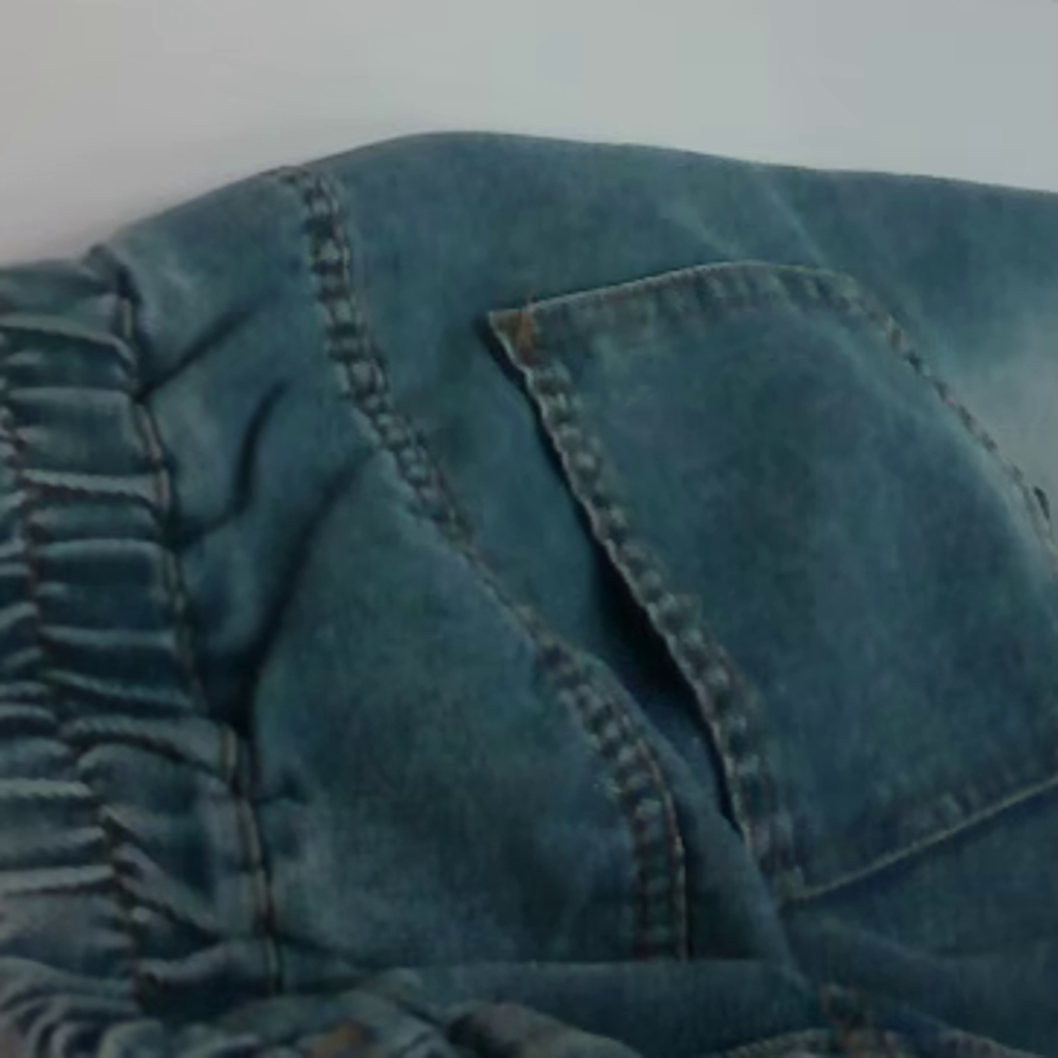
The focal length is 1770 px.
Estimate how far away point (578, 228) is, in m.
0.355
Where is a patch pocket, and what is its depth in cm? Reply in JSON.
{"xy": [823, 534], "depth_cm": 34.1}
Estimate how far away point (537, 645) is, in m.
0.277
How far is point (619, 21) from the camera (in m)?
0.427
